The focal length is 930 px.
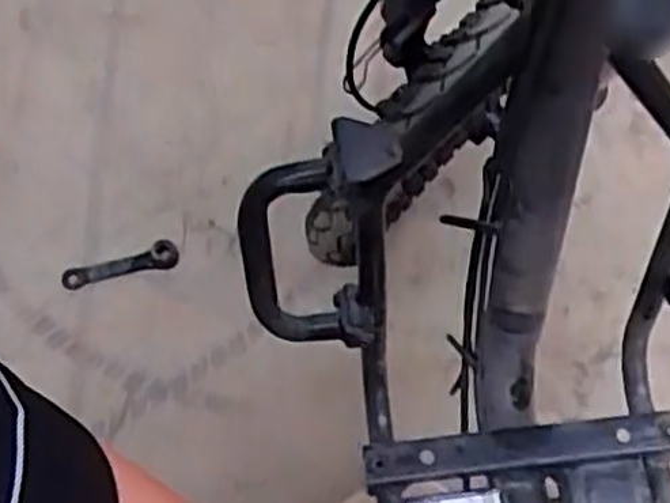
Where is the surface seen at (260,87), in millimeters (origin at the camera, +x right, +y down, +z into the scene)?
(-88, -192, 1094)

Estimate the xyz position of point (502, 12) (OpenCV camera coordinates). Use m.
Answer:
(0.119, -0.170, 0.662)

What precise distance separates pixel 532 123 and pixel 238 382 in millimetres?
531

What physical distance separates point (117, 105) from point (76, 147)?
0.226ft

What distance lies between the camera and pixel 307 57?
1097 mm

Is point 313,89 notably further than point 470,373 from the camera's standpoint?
Yes

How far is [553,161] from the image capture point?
19.87 inches

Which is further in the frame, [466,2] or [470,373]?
[466,2]

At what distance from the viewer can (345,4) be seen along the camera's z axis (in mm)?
1077

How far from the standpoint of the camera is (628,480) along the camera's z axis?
0.66 m

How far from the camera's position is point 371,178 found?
1.697 ft

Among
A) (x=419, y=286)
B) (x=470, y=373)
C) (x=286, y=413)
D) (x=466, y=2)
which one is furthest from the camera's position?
(x=419, y=286)

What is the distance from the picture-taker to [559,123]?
0.49 meters

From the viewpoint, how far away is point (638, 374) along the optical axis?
0.70 meters

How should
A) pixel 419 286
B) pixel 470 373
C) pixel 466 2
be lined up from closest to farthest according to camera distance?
pixel 470 373
pixel 466 2
pixel 419 286

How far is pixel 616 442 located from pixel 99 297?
565 mm

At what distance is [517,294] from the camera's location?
0.60 m

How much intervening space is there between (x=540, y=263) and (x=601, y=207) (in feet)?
1.55

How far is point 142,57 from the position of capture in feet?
3.59

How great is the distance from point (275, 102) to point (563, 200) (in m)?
0.61

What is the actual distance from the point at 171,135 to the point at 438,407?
1.428 feet

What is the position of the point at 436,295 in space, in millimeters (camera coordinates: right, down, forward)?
(110, 47, 997)

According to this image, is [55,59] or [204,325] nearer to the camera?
[204,325]
